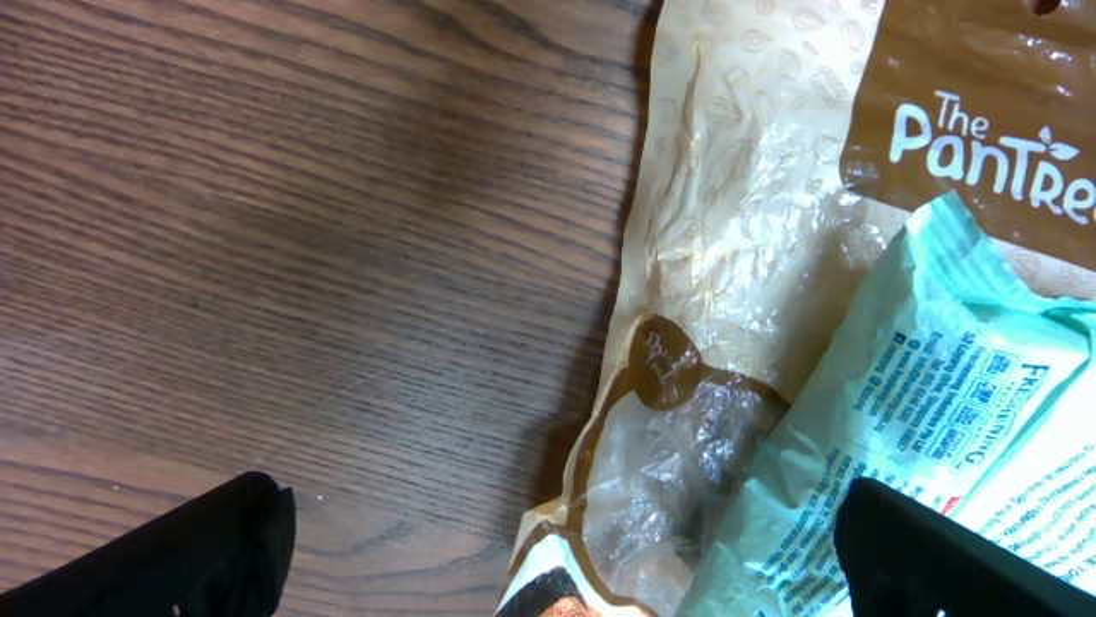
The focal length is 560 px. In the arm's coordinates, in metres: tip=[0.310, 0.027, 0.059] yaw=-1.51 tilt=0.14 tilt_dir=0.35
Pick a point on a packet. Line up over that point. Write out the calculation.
Packet: at (959, 395)
Spot straight below the gripper: (556, 353)
Error right in the image ≈ 0.067 m
Error up in the image ≈ 0.022 m, ignoring height (the point only appears below the landing spot because of the viewpoint)
Image right, in the arm's axes = (cos(yaw), sin(yaw)) = (cos(-1.51), sin(-1.51)) = (0.061, -0.998)
Image up, in the arm's axes = (-sin(yaw), cos(yaw)) = (0.998, 0.061)
Move = error right * image right + error up * image up = 0.067 * (0.061, -0.998) + 0.022 * (0.998, 0.061) = (0.026, -0.066) m
New position = tip + move = (0.310, 0.027) + (0.026, -0.066) = (0.336, -0.039) m
Length of the move = sqrt(0.026^2 + (-0.066)^2) = 0.071 m
Lined up to begin with (within 0.02 m)? 0.071 >= 0.02, so no
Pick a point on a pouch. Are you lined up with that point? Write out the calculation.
Pouch: at (737, 257)
Spot straight below the gripper: (556, 353)
Error right in the image ≈ 0.040 m
Error up in the image ≈ 0.036 m
Image right, in the arm's axes = (cos(yaw), sin(yaw)) = (cos(-1.51), sin(-1.51)) = (0.061, -0.998)
Image up, in the arm's axes = (-sin(yaw), cos(yaw)) = (0.998, 0.061)
Move = error right * image right + error up * image up = 0.040 * (0.061, -0.998) + 0.036 * (0.998, 0.061) = (0.038, -0.038) m
New position = tip + move = (0.310, 0.027) + (0.038, -0.038) = (0.348, -0.011) m
Length of the move = sqrt(0.038^2 + (-0.038)^2) = 0.054 m
Lined up (within 0.02 m)? 0.054 >= 0.02, so no
